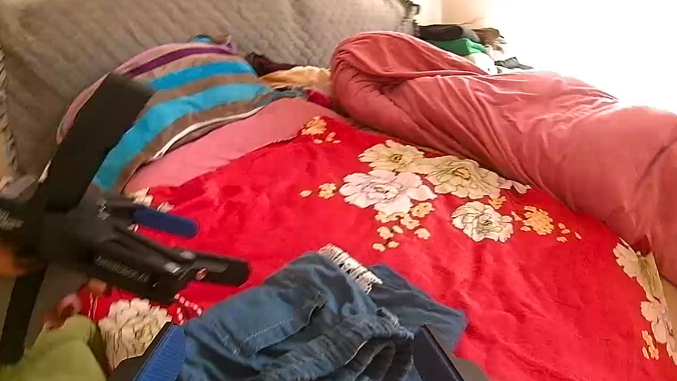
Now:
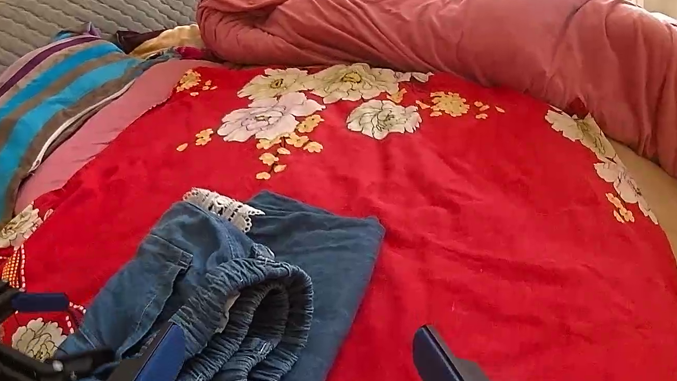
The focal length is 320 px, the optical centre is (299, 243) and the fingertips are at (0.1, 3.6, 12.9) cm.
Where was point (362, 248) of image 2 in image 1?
[450, 333]
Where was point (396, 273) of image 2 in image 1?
[468, 359]
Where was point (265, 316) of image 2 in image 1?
[376, 364]
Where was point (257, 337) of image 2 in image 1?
[367, 376]
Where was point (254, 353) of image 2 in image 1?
out of view
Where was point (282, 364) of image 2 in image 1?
out of view
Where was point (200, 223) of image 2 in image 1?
[336, 277]
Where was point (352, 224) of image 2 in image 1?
[447, 312]
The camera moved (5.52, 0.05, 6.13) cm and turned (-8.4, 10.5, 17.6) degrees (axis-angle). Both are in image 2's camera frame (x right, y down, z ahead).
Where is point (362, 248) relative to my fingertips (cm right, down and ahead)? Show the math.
In image 1: (450, 333)
Lens distortion: too large to triangulate
Depth by eye ≈ 23.4 cm
Right of the camera = (x − centre x) × depth / focal length = (362 − 299) × 23.4 / 320 = 4.6 cm
Down from the camera = (y − centre y) × depth / focal length = (248 − 243) × 23.4 / 320 = 0.4 cm
From the fingertips = (right, down, depth) − fingertips = (4.6, 0.4, 23.4) − (0.1, 3.6, 12.9) = (4.5, -3.2, 10.5) cm
Is that point where the fingertips would close? no
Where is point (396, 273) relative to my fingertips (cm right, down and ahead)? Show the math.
In image 1: (468, 359)
Lens distortion: too large to triangulate
Depth by eye ≈ 22.7 cm
Right of the camera ≈ 7.1 cm
Down from the camera ≈ 2.2 cm
From the fingertips = (right, down, depth) − fingertips = (7.1, 2.2, 22.7) − (0.1, 3.6, 12.9) = (7.0, -1.4, 9.8) cm
Is that point where the fingertips would close? no
